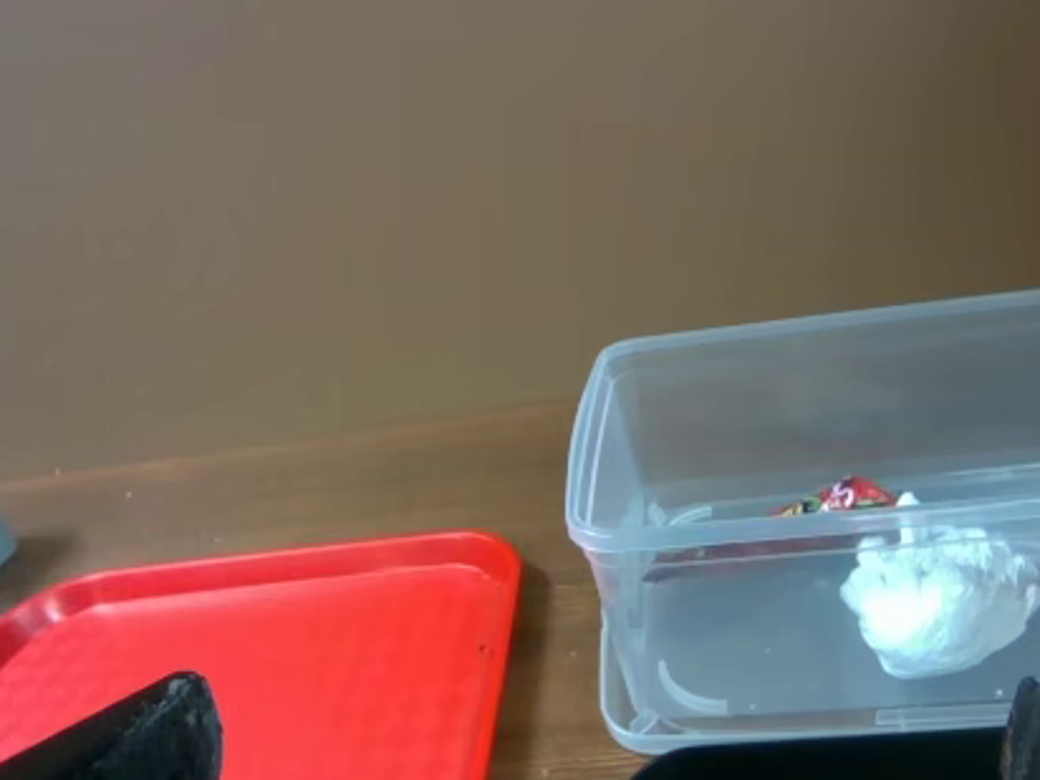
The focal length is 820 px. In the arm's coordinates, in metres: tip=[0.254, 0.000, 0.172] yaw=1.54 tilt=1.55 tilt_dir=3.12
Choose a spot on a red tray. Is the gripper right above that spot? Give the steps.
Red tray: at (342, 639)
Going straight down, the gripper lands: below the picture
Error right in the picture ≈ -0.168 m
Error up in the picture ≈ 0.252 m
Picture right, in the arm's axes = (cos(yaw), sin(yaw)) = (cos(1.54), sin(1.54)) = (0.031, 1.000)
Picture up, in the arm's axes = (-sin(yaw), cos(yaw)) = (-1.000, 0.031)
Move = error right · picture right + error up · picture up = -0.168 · (0.031, 1.000) + 0.252 · (-1.000, 0.031) = (-0.257, -0.160) m
Target = tip + move = (0.254, 0.000) + (-0.257, -0.160) = (-0.003, -0.160) m
Length of the move = √((-0.257)² + (-0.160)²) = 0.303 m
Lined up (within 0.02 m)? 0.303 ≥ 0.02, so no
